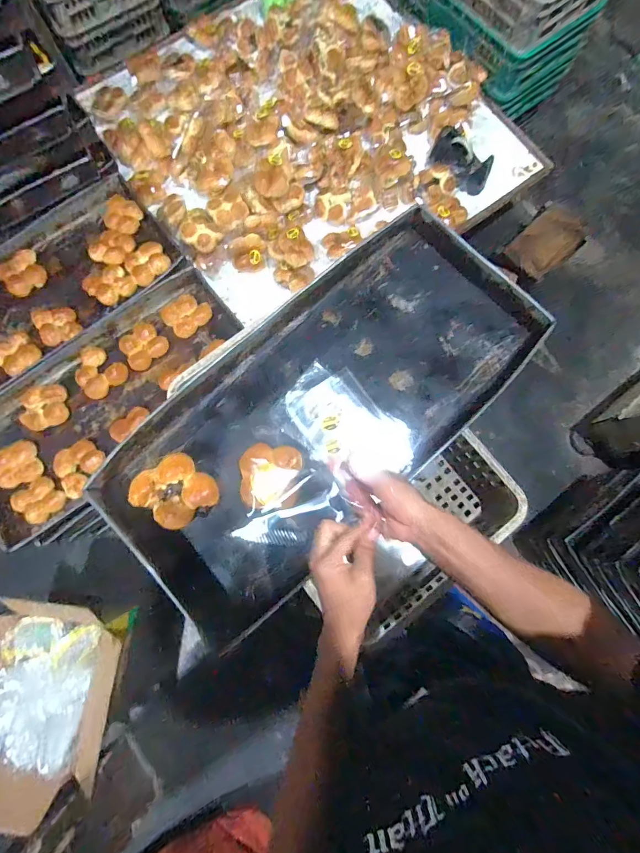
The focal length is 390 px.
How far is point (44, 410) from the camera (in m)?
1.036
